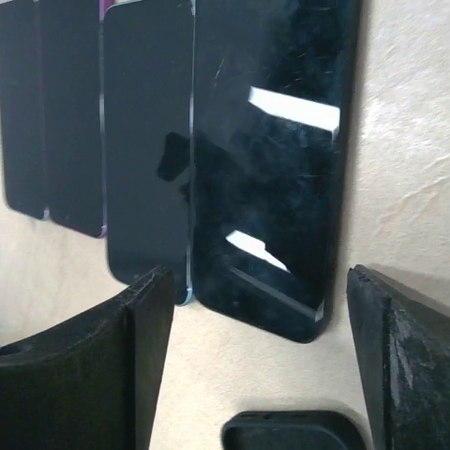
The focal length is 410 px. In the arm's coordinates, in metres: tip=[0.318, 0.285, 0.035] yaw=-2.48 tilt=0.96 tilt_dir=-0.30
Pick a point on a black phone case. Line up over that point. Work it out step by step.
Black phone case: pixel (293, 431)
Where the gripper would land: (290, 264)
Gap right in the image ≈ 0.000 m
Gap up in the image ≈ -0.078 m
Image right, in the arm's axes = (cos(yaw), sin(yaw)) = (cos(-2.48), sin(-2.48)) = (-0.789, -0.614)
Image up, in the arm's axes = (-sin(yaw), cos(yaw)) = (0.614, -0.789)
Move = gap right × image right + gap up × image up = 0.000 × (-0.789, -0.614) + (-0.078) × (0.614, -0.789) = (-0.048, 0.062) m
Goal = tip + move = (0.318, 0.285) + (-0.048, 0.062) = (0.270, 0.347) m
Distance to move = √((-0.048)² + 0.062²) = 0.078 m
Lined up before moving (within 0.02 m)? 0.078 ≥ 0.02, so no
